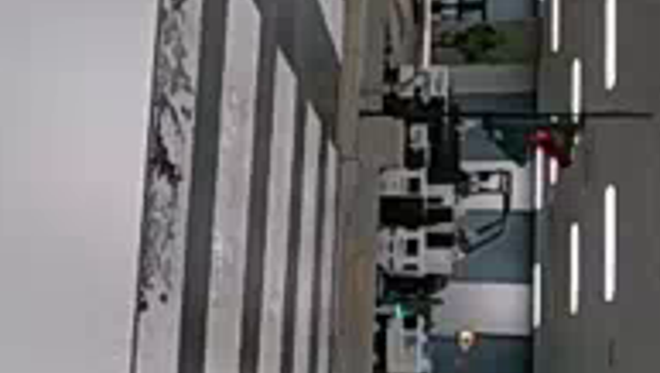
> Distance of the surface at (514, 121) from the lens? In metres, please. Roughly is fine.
I'd say 6.65 metres.
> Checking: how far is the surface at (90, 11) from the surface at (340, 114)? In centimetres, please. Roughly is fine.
About 621 centimetres.
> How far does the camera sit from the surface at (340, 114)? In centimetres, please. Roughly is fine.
I'd say 671 centimetres.
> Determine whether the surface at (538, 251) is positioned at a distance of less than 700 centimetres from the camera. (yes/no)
No.
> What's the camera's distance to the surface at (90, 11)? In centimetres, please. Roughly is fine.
About 52 centimetres from the camera.
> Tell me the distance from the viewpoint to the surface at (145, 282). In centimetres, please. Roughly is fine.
It's about 245 centimetres away.
